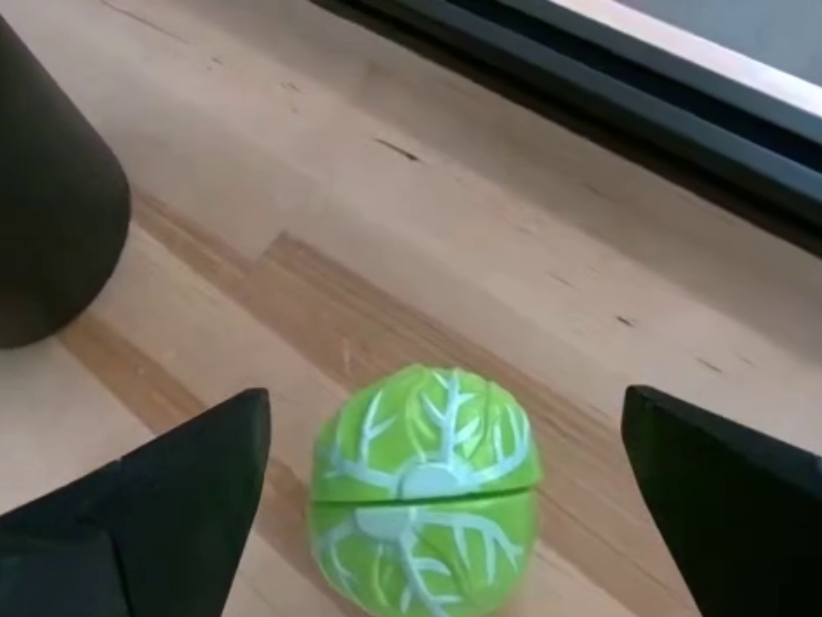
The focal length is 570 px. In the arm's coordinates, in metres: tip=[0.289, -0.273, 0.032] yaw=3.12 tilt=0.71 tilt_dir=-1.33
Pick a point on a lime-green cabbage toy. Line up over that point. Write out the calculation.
Lime-green cabbage toy: at (424, 492)
Where the gripper would land: (455, 410)
Offset right in the image ≈ -0.006 m
Offset up in the image ≈ -0.015 m
Image right, in the arm's axes = (cos(yaw), sin(yaw)) = (cos(3.12), sin(3.12)) = (-1.000, 0.022)
Image up, in the arm's axes = (-sin(yaw), cos(yaw)) = (-0.022, -1.000)
Move = offset right × image right + offset up × image up = -0.006 × (-1.000, 0.022) + (-0.015) × (-0.022, -1.000) = (0.006, 0.015) m
Goal = tip + move = (0.289, -0.273) + (0.006, 0.015) = (0.295, -0.258) m
Length of the move = √(0.006² + 0.015²) = 0.016 m
Lined up to begin with (within 0.02 m)? 0.016 < 0.02, so yes
